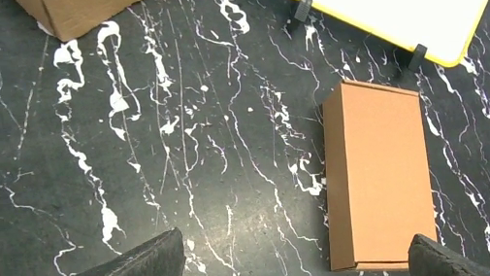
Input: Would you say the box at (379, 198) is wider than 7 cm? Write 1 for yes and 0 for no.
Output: 1
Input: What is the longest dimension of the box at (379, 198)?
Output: 18.1 cm.
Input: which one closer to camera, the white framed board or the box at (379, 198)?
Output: The box.
